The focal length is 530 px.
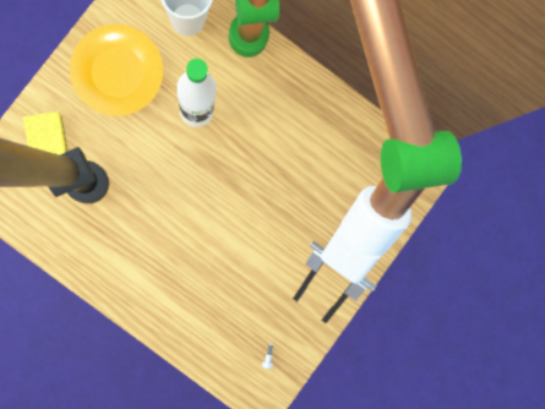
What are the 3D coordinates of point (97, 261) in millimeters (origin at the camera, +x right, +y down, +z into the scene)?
(-308, 100, 900)

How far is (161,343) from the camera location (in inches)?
35.67

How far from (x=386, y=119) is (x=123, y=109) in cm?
53.8

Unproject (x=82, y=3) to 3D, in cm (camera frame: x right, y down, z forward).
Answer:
(-59.0, -62.5, 160.9)

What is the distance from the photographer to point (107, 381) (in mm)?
1539

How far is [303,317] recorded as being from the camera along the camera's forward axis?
94.6cm

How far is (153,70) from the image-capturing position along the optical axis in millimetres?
926

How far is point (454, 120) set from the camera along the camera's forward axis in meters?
1.108

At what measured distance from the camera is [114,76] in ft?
3.027

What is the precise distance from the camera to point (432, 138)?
53.0cm

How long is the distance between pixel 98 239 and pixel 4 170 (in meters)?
0.519

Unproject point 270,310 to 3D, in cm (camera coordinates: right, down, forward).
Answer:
(-0.5, 19.0, 93.9)

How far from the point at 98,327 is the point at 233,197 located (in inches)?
33.47

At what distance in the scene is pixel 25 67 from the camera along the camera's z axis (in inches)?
61.76

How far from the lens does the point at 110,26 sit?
0.918m

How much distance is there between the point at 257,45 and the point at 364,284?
1.570 ft
